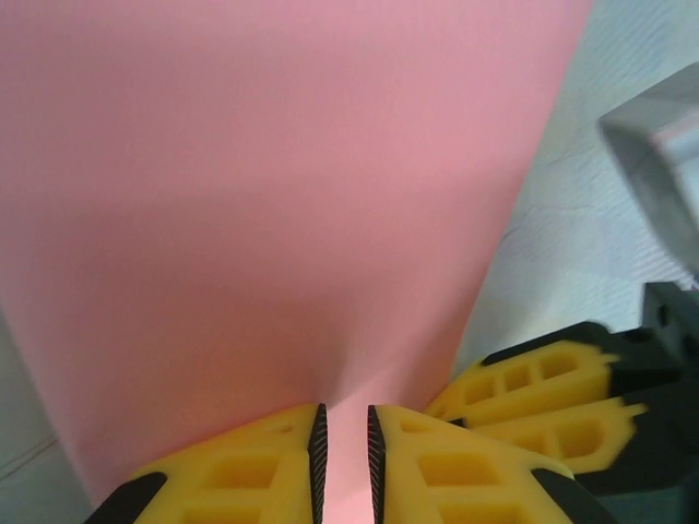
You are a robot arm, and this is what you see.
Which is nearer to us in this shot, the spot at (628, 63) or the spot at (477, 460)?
spot at (477, 460)

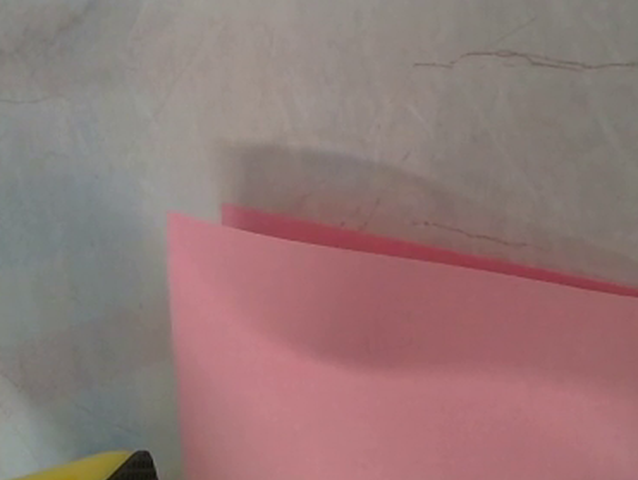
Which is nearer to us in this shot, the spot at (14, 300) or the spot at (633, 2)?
spot at (633, 2)

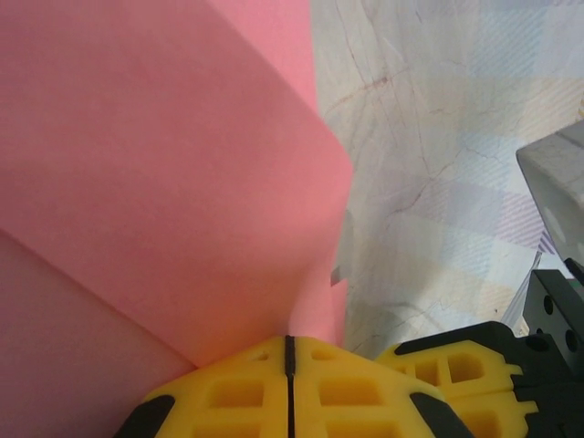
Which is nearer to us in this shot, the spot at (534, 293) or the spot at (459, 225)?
spot at (534, 293)

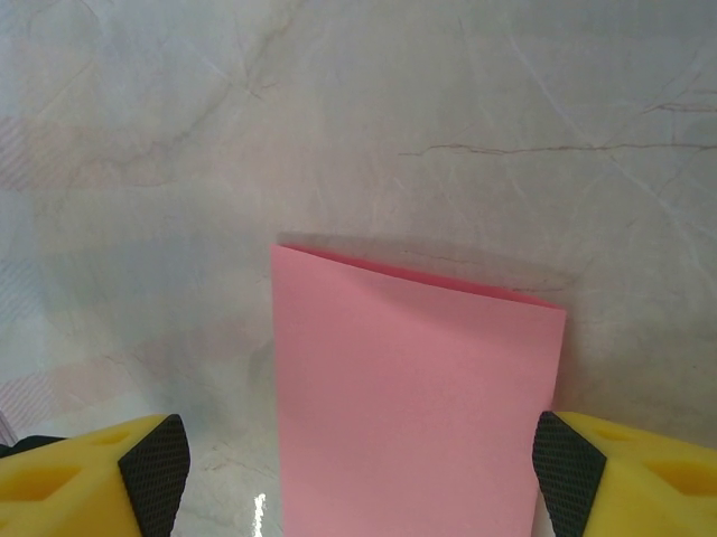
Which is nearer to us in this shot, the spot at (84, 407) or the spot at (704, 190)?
spot at (704, 190)

